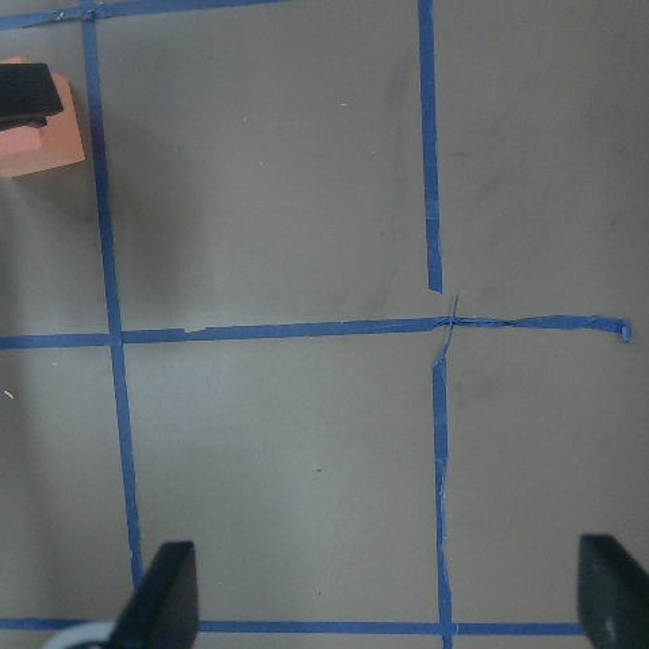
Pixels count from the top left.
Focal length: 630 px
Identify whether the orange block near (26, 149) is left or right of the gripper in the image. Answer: left
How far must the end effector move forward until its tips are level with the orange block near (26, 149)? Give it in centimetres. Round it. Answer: 26 cm
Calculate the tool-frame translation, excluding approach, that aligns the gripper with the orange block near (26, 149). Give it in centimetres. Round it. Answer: 21 cm to the left; 15 cm up
